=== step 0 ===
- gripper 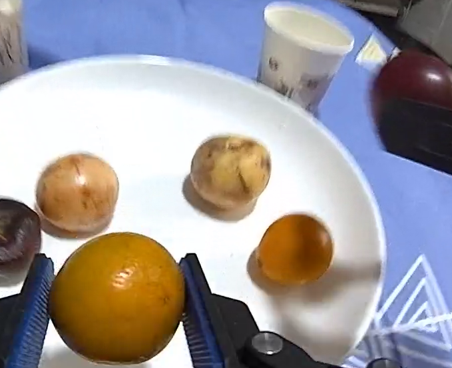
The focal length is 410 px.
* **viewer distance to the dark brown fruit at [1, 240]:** 167 millimetres
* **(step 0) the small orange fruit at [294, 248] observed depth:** 199 millimetres
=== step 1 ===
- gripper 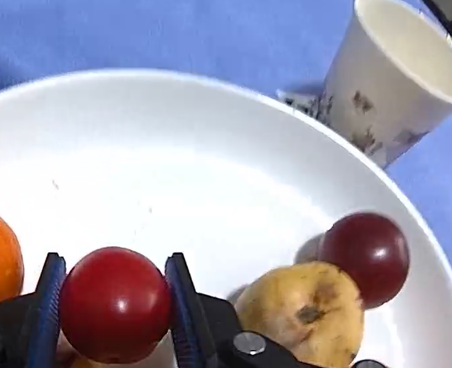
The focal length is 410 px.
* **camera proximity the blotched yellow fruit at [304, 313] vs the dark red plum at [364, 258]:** the blotched yellow fruit
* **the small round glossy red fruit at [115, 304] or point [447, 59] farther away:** point [447, 59]
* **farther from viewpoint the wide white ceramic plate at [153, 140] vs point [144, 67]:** point [144, 67]
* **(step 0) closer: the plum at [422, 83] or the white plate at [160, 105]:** the plum
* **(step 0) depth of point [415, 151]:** 122 millimetres
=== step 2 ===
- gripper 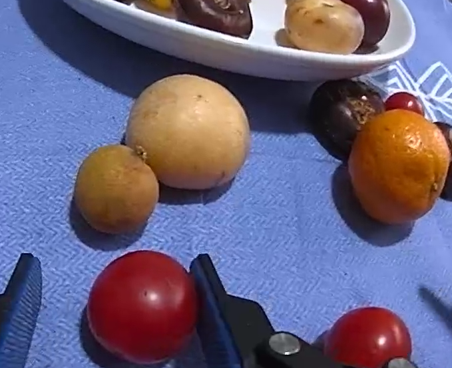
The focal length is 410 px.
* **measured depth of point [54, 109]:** 160 millimetres
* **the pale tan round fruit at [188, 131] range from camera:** 135 millimetres
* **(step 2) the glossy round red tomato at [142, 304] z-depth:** 98 millimetres
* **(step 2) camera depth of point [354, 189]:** 170 millimetres
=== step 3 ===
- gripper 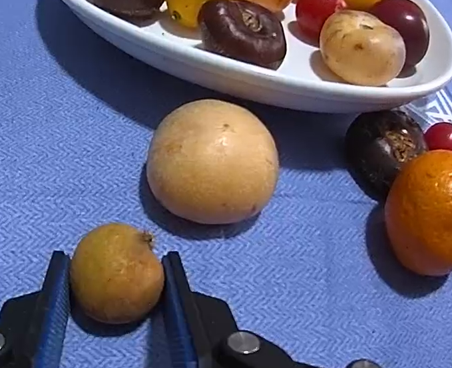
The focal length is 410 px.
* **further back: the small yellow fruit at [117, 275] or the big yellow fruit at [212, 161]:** the big yellow fruit
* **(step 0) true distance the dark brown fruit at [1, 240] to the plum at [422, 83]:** 188 millimetres
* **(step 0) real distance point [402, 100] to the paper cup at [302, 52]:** 165 millimetres
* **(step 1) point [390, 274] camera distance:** 147 millimetres
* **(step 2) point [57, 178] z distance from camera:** 141 millimetres
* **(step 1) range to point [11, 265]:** 103 millimetres
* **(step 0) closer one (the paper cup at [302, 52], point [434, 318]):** point [434, 318]
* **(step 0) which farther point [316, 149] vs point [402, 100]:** point [316, 149]
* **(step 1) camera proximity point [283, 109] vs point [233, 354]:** point [233, 354]
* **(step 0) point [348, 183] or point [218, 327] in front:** point [218, 327]
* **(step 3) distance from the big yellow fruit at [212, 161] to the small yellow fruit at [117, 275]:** 44 millimetres
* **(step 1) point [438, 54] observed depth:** 190 millimetres
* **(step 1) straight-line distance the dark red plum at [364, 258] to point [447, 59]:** 119 millimetres
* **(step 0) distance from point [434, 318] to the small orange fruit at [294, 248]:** 132 millimetres
